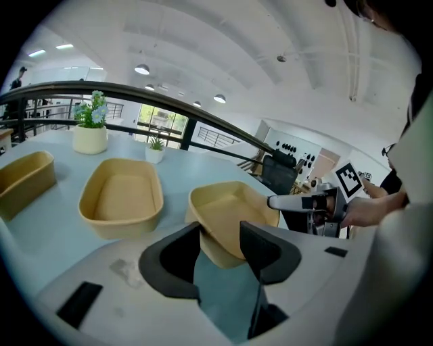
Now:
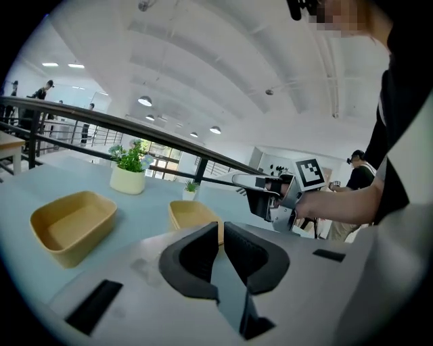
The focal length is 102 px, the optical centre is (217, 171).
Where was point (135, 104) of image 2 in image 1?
[133, 75]
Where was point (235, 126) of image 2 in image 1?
[241, 96]
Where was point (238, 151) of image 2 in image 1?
[245, 123]
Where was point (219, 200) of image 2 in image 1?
[201, 165]
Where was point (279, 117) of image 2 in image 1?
[291, 90]
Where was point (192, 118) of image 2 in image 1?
[195, 86]
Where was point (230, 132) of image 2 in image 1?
[236, 102]
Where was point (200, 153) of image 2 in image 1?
[186, 111]
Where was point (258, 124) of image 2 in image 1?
[268, 94]
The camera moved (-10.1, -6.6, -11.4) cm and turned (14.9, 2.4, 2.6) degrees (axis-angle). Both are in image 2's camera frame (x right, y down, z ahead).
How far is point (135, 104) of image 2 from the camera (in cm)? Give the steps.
In image 1: (133, 75)
Lens distortion: too large to triangulate
Depth ≈ 405.1 cm
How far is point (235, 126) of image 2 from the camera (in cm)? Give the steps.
In image 1: (241, 96)
Lens distortion: too large to triangulate
Depth ≈ 510.8 cm
